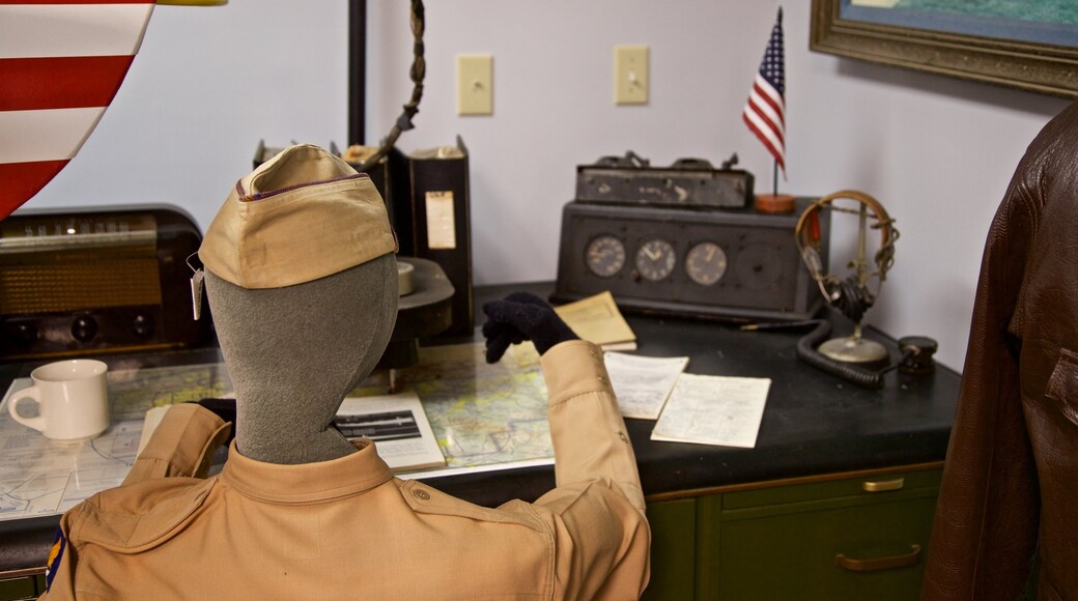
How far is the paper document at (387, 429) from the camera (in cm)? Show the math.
Opposite edges: (337, 411), (445, 464)
Real span ≈ 15.3 cm
Span in the image = sqrt((445 - 337)^2 + (464 - 411)^2) = 120 px
Focal length ≈ 1090 px
Distance from the camera = focal length * real span / span in the image = 1090 * 15.3 / 120 = 139.0 cm
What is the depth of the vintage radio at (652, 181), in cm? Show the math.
Opposite edges: (576, 177), (753, 182)
Real span ≈ 30.3 cm
Span in the image = sqrt((753 - 576)^2 + (182 - 177)^2) = 177 px
Distance from the camera = focal length * real span / span in the image = 1090 * 30.3 / 177 = 186.6 cm
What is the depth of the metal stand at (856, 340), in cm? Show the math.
Opposite edges: (879, 202), (833, 361)
Real span ≈ 24.5 cm
Span in the image = sqrt((879 - 833)^2 + (361 - 202)^2) = 166 px
Distance from the camera = focal length * real span / span in the image = 1090 * 24.5 / 166 = 160.9 cm
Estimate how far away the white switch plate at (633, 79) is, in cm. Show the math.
Opposite edges: (630, 45), (630, 106)
Real span ≈ 11.4 cm
Span in the image = 106 - 45 = 61 px
Distance from the camera = focal length * real span / span in the image = 1090 * 11.4 / 61 = 203.7 cm
